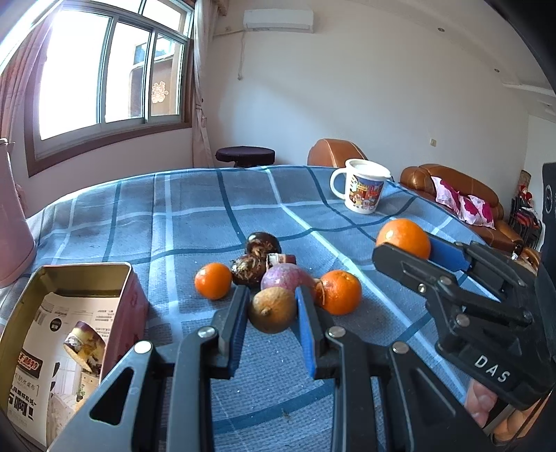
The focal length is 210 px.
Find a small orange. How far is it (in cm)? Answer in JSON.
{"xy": [213, 285], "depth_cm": 18.9}
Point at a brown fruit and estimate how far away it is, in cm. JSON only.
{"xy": [272, 310], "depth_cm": 10.2}
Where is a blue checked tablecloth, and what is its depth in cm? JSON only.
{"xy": [195, 216], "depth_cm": 32.8}
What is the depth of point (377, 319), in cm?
18.6
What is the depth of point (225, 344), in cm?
7.2
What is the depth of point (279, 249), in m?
0.242
